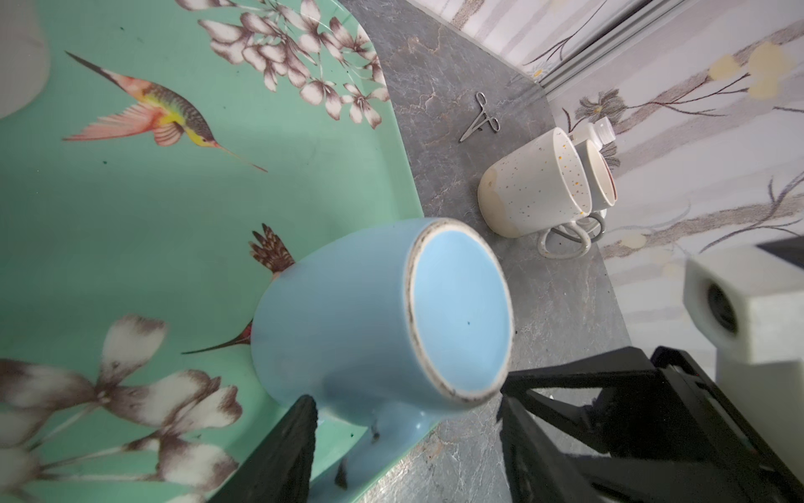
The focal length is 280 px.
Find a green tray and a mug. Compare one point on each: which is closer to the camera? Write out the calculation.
Green tray: pixel (130, 221), depth ≈ 12.0 cm
Mug: pixel (534, 196), depth ≈ 27.2 cm
Comparison: 12.0 < 27.2
Answer: green tray
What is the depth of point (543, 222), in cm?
28.8
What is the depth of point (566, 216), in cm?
27.5
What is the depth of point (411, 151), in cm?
27.0
